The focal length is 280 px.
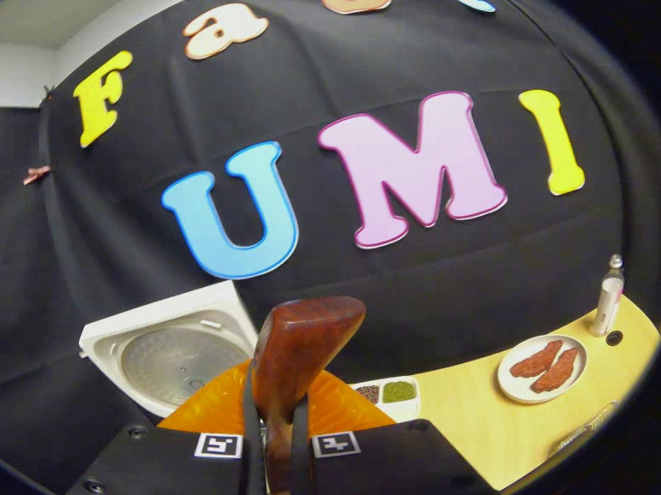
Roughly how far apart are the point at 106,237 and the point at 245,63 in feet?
2.071

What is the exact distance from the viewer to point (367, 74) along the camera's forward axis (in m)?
0.469

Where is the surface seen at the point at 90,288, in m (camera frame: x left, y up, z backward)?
(0.717, -0.154, -0.591)

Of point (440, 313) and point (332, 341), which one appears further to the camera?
point (440, 313)

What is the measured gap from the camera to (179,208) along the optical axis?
0.557 metres

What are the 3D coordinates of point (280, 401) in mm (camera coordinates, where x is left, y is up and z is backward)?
(15, -65, -86)

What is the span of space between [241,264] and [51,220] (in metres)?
0.714

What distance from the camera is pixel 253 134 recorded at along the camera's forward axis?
51.0 cm

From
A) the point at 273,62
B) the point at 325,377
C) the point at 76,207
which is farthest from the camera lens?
the point at 76,207

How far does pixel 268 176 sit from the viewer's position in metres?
0.535

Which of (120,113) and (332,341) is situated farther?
(120,113)

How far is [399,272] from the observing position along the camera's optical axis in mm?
569

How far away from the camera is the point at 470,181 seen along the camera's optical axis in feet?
1.685

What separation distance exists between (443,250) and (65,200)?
105.8cm

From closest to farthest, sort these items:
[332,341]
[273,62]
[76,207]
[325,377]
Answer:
[332,341] < [325,377] < [273,62] < [76,207]

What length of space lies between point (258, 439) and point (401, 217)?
0.522 meters

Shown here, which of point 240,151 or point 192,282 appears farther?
point 192,282

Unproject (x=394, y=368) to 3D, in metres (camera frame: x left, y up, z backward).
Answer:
(-0.180, -0.349, -0.633)

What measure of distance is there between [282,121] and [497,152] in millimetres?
480

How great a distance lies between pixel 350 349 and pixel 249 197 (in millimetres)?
462

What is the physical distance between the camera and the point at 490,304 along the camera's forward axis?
1.880ft

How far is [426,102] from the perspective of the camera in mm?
481

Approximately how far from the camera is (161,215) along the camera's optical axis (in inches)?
22.15
